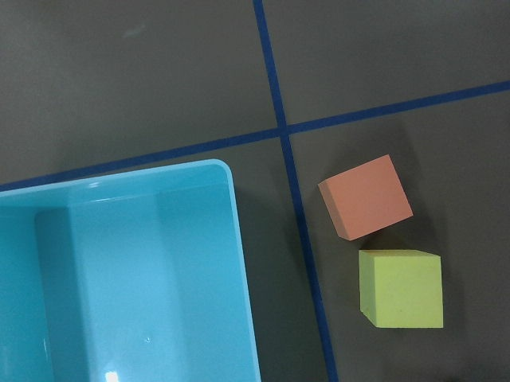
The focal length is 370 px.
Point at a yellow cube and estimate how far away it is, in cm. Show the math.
Position in the image: (401, 288)
Opposite edges: (359, 288), (441, 288)
Apparent size = 441 - 359 = 82 px
True size ~ 7.8 cm
Depth = focal length * true size / apparent size = 370 * 7.8 / 82 = 35.2 cm
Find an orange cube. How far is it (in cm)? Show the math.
Position in the image: (365, 199)
Opposite edges: (353, 169), (377, 229)
Apparent size = sqrt((377 - 353)**2 + (229 - 169)**2) = 65 px
True size ~ 6.0 cm
Depth = focal length * true size / apparent size = 370 * 6.0 / 65 = 34.2 cm
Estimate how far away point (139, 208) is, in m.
0.404
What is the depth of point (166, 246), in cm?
40.1
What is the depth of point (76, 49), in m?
0.414
